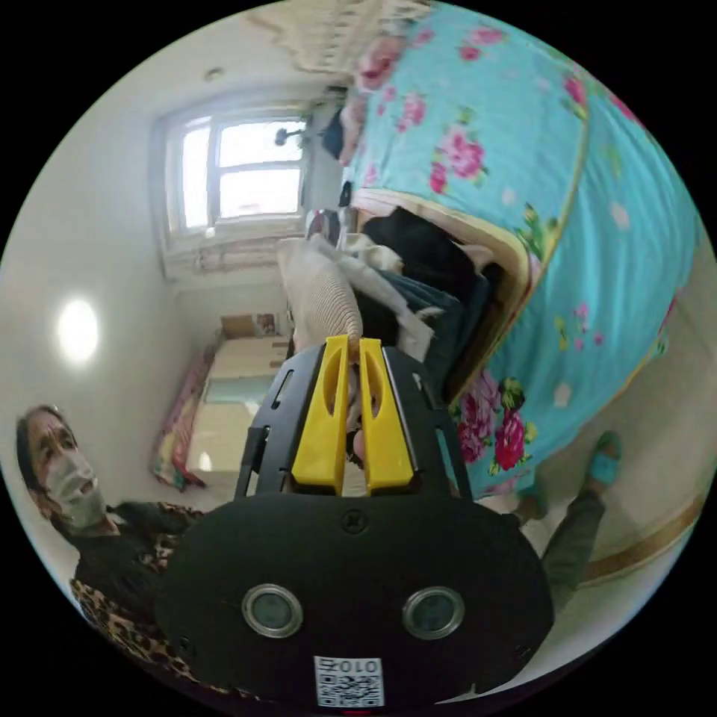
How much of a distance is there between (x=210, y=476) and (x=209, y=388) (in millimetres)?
1341

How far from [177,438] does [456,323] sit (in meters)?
3.302

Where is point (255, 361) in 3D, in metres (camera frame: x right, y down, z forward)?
(-1.783, -0.102, 3.304)

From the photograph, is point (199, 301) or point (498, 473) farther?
point (199, 301)

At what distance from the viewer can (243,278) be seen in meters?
2.887

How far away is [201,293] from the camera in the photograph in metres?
2.881

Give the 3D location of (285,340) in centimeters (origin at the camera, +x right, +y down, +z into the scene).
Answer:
(-137.1, -49.5, 370.6)

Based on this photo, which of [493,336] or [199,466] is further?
[199,466]

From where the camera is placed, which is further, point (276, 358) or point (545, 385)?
point (276, 358)

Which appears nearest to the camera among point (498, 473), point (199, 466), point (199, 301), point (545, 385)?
point (545, 385)

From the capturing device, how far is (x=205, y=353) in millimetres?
3183

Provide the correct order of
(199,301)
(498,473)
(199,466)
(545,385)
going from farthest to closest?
(199,301) > (199,466) > (498,473) > (545,385)

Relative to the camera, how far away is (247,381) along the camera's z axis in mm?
2996

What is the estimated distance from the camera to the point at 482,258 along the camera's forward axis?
0.988 feet

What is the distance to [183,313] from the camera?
9.591 feet

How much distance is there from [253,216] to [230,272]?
923 mm

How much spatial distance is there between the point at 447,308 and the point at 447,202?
0.341 metres

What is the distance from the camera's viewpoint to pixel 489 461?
1.383ft

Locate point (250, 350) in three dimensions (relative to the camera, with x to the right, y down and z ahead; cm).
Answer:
(-196.0, -29.4, 345.6)

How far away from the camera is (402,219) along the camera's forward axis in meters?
0.363

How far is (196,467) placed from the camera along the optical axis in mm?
1931

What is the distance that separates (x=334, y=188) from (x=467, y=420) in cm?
313.0

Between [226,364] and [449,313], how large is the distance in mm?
3739
